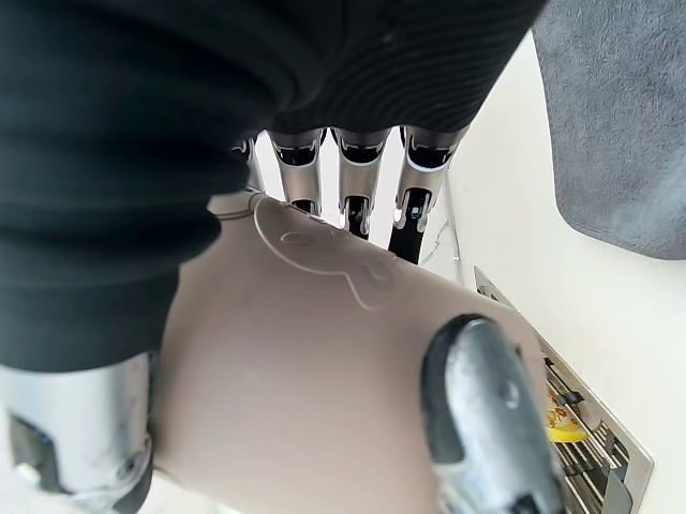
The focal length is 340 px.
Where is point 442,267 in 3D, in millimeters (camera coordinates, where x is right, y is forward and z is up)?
(270, 784, 21)

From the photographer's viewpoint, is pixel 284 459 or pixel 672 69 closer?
pixel 284 459

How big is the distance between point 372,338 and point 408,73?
6.1 centimetres

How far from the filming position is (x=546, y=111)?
32.0 cm

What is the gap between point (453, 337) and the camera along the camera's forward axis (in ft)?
0.287

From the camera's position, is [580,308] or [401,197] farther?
[580,308]

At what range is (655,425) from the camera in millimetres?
312

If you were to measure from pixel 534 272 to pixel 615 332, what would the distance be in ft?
0.460

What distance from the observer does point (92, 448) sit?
0.207ft

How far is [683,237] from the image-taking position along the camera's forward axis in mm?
202

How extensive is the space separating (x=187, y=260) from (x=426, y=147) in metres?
0.086

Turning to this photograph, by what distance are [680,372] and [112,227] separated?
1.274ft

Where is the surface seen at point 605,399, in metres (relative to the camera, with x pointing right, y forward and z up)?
(0.315, 0.382, -0.138)

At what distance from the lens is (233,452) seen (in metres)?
0.085

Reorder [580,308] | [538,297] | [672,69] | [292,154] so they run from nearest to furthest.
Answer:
1. [292,154]
2. [672,69]
3. [580,308]
4. [538,297]

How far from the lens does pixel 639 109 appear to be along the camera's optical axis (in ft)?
0.734

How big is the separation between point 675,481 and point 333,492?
0.405 meters

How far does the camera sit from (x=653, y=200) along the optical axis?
0.234 meters

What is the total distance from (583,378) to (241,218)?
48.6 centimetres

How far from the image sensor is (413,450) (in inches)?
3.38

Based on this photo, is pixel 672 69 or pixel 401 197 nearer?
pixel 401 197

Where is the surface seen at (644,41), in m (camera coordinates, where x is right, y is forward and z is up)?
(0.197, 0.203, 0.146)

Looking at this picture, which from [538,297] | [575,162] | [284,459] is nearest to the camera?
[284,459]
